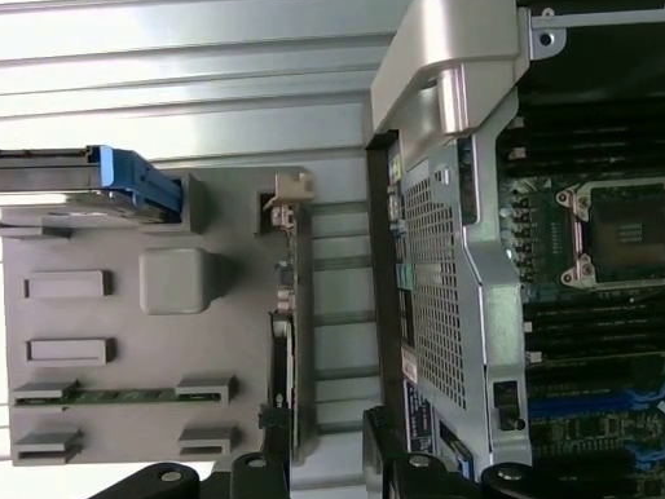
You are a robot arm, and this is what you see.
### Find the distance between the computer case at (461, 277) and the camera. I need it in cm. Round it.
22

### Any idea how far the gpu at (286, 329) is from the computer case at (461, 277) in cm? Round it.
11

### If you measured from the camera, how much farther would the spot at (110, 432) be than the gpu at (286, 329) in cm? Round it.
6

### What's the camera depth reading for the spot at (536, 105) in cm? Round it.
36

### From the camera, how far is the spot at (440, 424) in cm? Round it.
34

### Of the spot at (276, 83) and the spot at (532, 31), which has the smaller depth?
spot at (532, 31)

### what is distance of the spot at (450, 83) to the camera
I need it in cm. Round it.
21

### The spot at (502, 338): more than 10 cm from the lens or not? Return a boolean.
True

